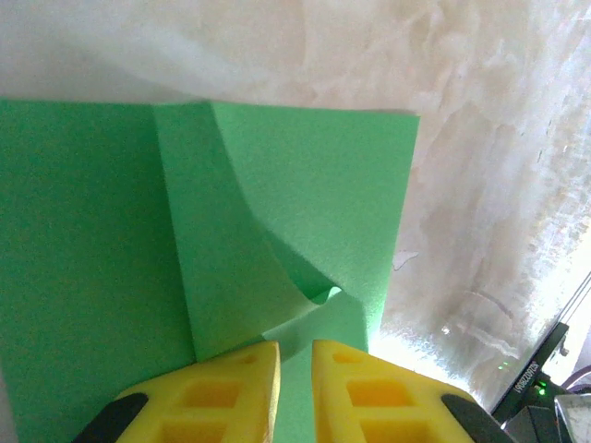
**How far away from the fingertips is the thin bright green paper sheet at pixel x=286, y=197, in millimetres? Leave out the unit.**
43

